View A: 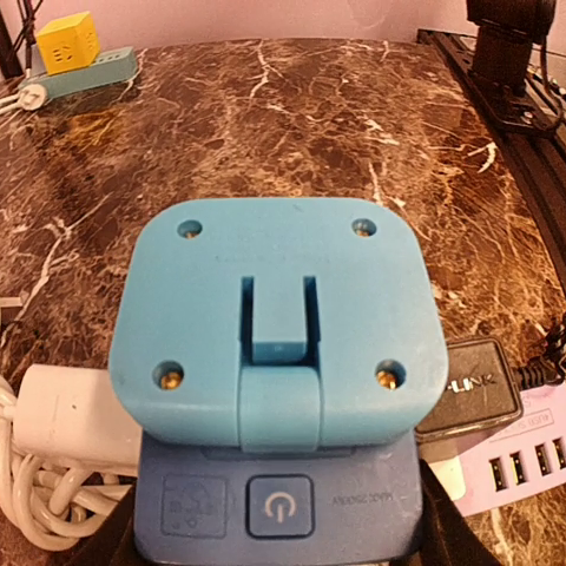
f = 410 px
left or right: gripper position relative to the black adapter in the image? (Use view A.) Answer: left
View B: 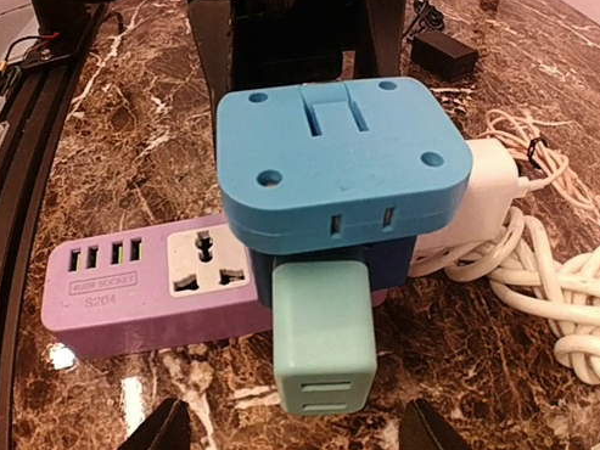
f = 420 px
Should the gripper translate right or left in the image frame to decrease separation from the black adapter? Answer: right
